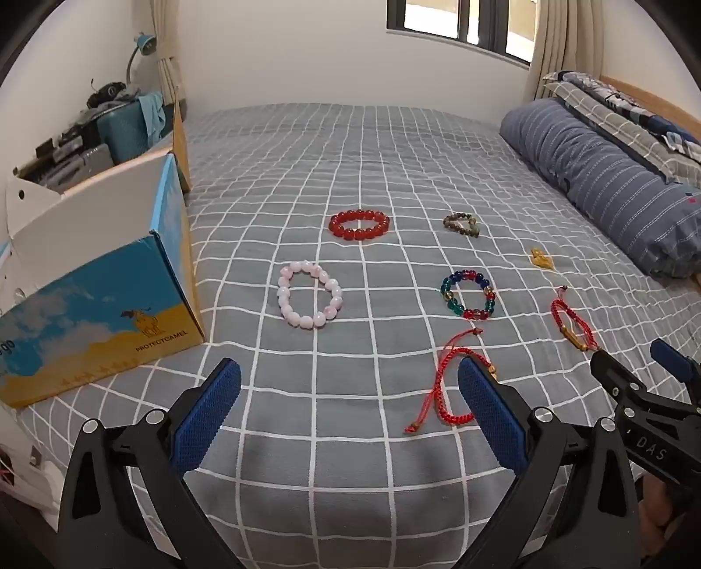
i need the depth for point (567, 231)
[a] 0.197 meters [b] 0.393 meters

b

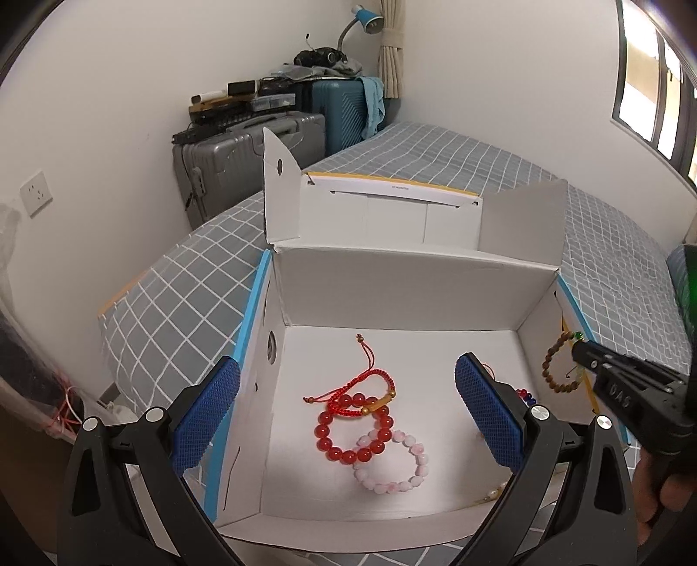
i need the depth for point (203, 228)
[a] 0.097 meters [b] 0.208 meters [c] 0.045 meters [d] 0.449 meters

d

